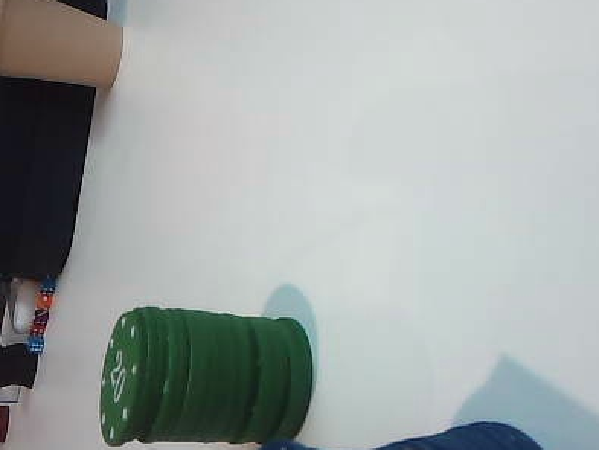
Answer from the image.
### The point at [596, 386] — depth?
0.126 m.

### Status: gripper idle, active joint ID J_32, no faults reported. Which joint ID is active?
J_32

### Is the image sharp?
No, slightly soft and grainy

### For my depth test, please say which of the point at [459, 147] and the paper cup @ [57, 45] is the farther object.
The paper cup @ [57, 45].

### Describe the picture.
A mostly bare white surface holds a green stack of poker-style chips, with a tan cup, a black object and colourful beads or dice at the left and something dark blue at the bottom.

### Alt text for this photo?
A stack of green chips stands on a white surface, with a tan cup and dark items along the left edge.

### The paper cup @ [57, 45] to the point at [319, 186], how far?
0.361 m.

